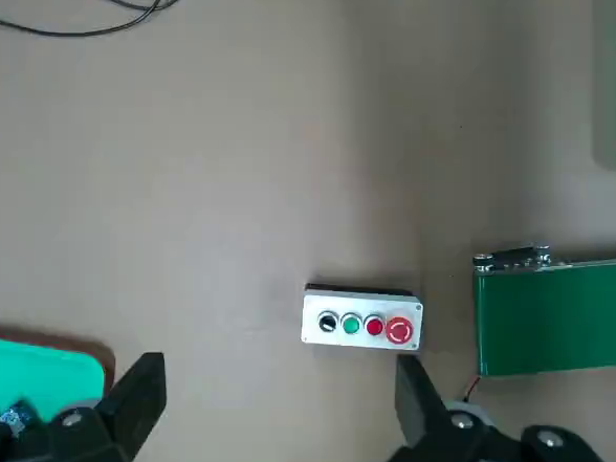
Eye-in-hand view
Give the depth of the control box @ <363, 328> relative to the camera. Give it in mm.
It's roughly 576 millimetres from the lens.

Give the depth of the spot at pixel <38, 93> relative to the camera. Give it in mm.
It's roughly 613 millimetres from the lens.

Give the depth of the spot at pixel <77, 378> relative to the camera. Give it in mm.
It's roughly 655 millimetres from the lens.

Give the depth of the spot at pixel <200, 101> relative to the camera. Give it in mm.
It's roughly 613 millimetres from the lens.

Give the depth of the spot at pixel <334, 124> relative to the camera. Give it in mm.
It's roughly 617 millimetres from the lens.

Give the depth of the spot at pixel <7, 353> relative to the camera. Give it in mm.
It's roughly 651 millimetres from the lens.

